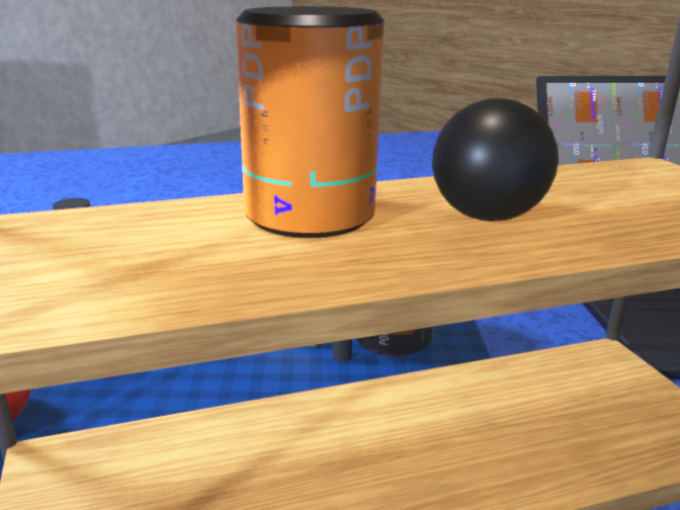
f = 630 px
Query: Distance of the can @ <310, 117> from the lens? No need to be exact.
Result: 302 millimetres
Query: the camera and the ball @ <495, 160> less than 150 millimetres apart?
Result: no
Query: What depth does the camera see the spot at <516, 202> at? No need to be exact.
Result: 330 millimetres
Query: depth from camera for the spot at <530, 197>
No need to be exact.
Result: 331 millimetres
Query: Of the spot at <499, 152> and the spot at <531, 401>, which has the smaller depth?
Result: the spot at <499, 152>
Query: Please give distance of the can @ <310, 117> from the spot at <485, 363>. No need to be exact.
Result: 292 millimetres
